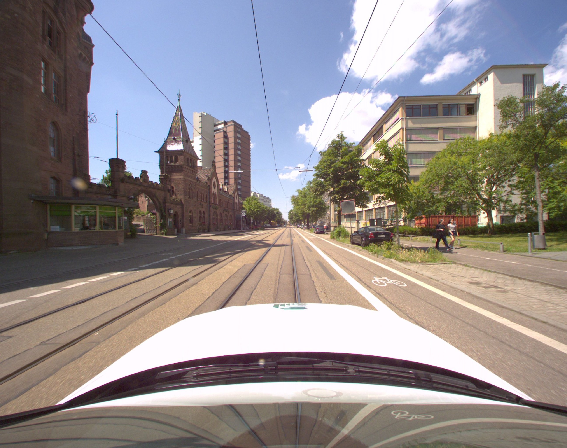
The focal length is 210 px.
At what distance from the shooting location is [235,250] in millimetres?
12746

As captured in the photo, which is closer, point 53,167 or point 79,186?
point 53,167

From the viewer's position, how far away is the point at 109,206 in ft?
48.3

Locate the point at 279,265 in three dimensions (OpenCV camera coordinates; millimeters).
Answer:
(-291, 1561, 7770)

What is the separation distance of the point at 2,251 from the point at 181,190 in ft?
65.1

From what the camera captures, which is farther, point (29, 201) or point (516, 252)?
point (29, 201)

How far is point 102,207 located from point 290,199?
1796 inches

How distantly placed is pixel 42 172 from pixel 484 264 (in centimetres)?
2317

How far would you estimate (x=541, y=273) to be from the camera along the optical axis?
5907 mm

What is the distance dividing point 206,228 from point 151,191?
47.3 feet

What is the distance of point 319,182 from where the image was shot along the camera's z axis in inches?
816

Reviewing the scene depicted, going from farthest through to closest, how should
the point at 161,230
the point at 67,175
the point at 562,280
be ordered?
the point at 161,230, the point at 67,175, the point at 562,280

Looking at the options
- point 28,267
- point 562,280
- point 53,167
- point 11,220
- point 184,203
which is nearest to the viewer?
point 562,280

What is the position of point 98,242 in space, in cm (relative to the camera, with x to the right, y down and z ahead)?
(-1249, 132, 1406)

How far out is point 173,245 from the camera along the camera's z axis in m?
17.1

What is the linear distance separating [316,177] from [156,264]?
17556mm

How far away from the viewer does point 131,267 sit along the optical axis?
838 centimetres

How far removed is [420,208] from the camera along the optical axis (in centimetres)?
2195

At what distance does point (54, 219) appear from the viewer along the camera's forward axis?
13271mm

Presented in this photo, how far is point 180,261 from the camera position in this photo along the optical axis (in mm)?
9212

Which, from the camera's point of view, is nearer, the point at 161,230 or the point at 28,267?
the point at 28,267

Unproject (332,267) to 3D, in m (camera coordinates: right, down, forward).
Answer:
(1.54, 1.53, 7.30)

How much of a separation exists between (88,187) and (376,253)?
2288cm
